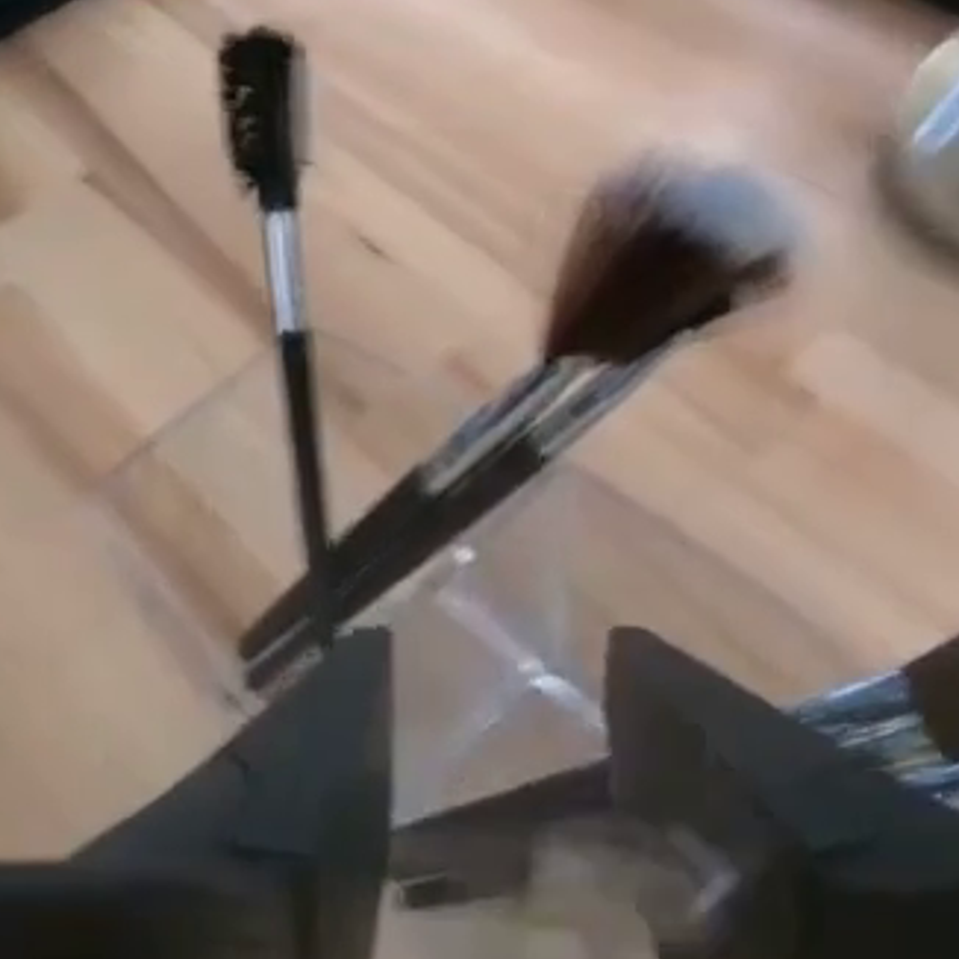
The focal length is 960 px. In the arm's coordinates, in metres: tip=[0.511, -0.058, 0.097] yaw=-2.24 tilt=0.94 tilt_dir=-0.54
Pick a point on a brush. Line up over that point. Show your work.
Brush: pixel (263, 63)
Going straight down, the gripper lands at: (534, 796)
Error right in the image: about -0.033 m
Error up in the image: about 0.100 m
Image right, in the arm's axes = (cos(yaw), sin(yaw)) = (cos(-2.24), sin(-2.24)) = (-0.620, -0.784)
Image up, in the arm's axes = (-sin(yaw), cos(yaw)) = (0.784, -0.620)
Move = error right * image right + error up * image up = -0.033 * (-0.620, -0.784) + 0.100 * (0.784, -0.620) = (0.099, -0.036) m
New position = tip + move = (0.511, -0.058) + (0.099, -0.036) = (0.610, -0.094) m
Length of the move = sqrt(0.099^2 + (-0.036)^2) = 0.105 m
Lined up before moving (within 0.02 m)? 0.105 >= 0.02, so no
